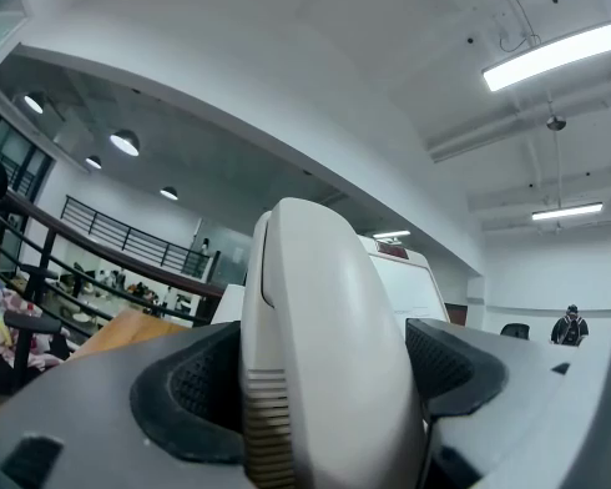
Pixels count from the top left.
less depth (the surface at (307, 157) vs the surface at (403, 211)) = surface at (307, 157)
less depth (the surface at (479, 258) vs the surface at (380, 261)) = surface at (380, 261)
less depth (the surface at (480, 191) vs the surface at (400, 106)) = surface at (400, 106)
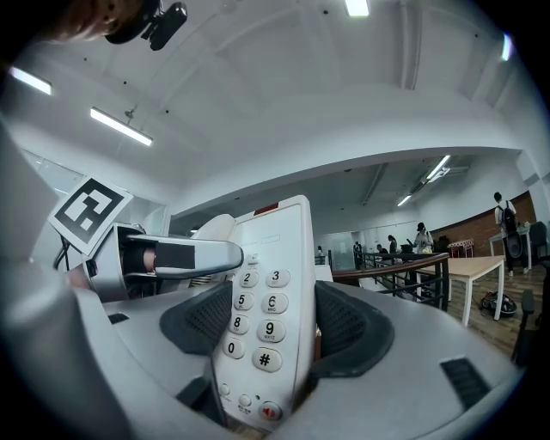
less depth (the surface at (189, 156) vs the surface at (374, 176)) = surface at (189, 156)
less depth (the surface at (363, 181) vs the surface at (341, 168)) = surface at (341, 168)
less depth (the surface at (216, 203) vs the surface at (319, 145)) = surface at (319, 145)
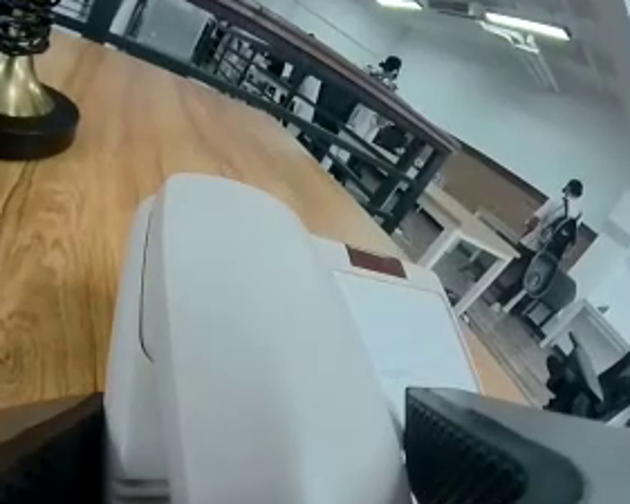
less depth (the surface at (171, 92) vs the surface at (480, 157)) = surface at (171, 92)
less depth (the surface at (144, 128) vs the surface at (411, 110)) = surface at (144, 128)
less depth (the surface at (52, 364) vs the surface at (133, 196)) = surface at (52, 364)
